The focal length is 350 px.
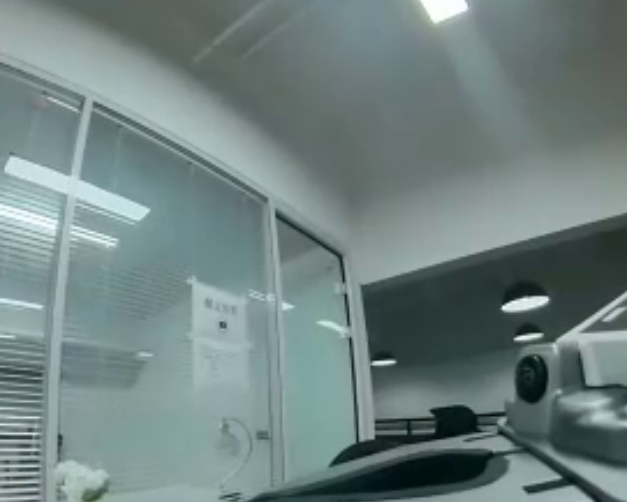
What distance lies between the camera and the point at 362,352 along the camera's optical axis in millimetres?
2414

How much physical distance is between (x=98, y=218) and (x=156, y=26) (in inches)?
53.30

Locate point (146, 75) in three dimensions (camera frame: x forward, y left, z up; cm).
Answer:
(154.9, 73.3, 89.4)

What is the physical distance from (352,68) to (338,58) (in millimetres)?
122

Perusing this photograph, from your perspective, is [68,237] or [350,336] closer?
[68,237]

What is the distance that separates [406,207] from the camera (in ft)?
9.08

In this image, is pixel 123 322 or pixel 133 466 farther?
pixel 123 322

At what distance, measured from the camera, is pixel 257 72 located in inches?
94.14

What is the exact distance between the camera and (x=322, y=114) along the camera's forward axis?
2888 mm

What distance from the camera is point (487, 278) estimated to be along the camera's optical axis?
381.1 centimetres

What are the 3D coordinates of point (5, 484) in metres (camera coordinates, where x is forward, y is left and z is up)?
(0.504, 0.741, -0.560)

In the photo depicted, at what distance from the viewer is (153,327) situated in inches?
42.99

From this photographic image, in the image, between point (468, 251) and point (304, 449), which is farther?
point (468, 251)

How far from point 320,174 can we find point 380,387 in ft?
11.17

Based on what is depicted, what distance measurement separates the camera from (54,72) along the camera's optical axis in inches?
43.71

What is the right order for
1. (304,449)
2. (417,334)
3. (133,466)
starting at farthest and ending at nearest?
(417,334) → (304,449) → (133,466)

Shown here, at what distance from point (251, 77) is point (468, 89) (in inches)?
61.09

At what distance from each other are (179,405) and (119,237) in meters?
0.65

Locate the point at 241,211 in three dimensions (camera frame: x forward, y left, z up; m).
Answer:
(1.780, 0.351, 0.206)

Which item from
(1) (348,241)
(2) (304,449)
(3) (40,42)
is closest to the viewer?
(3) (40,42)

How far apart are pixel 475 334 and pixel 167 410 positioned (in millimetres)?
4545

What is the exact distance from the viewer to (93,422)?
780mm

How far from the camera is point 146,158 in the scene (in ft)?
4.45
